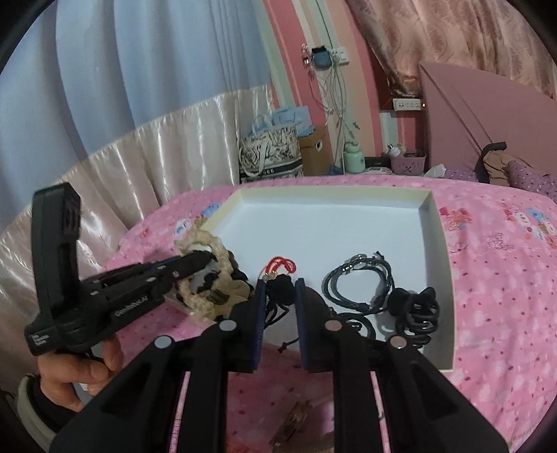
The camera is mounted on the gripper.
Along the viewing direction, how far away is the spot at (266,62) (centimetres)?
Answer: 89.1 centimeters
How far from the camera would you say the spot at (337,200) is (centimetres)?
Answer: 31.7 centimeters
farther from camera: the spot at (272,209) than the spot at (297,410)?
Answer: Yes
